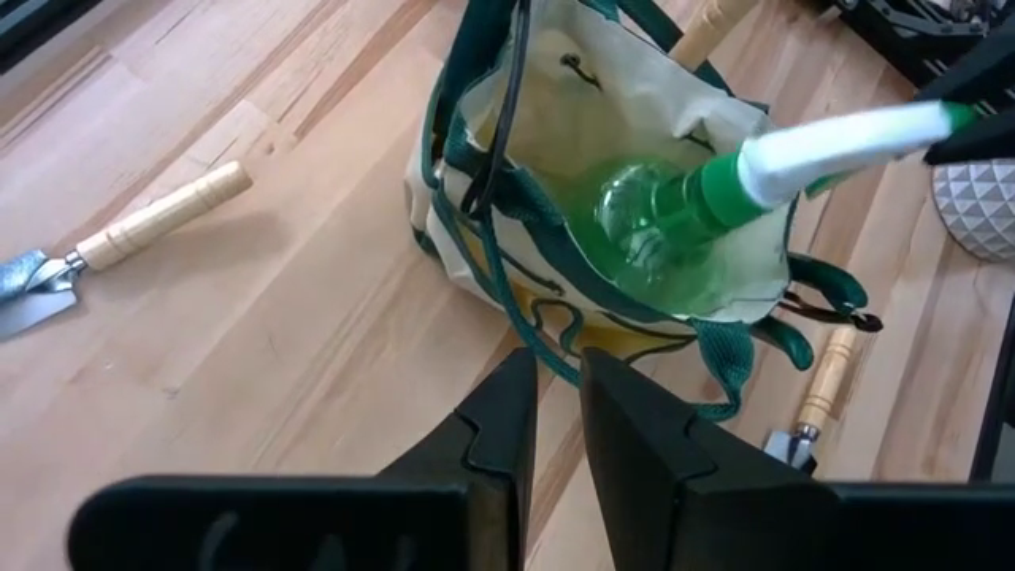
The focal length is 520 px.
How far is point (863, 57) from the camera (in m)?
0.515
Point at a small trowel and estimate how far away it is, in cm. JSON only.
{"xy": [37, 276], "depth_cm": 26.2}
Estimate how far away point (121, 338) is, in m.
0.272
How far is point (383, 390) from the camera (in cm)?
30.8
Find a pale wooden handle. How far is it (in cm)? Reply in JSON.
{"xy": [129, 235], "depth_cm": 27.1}
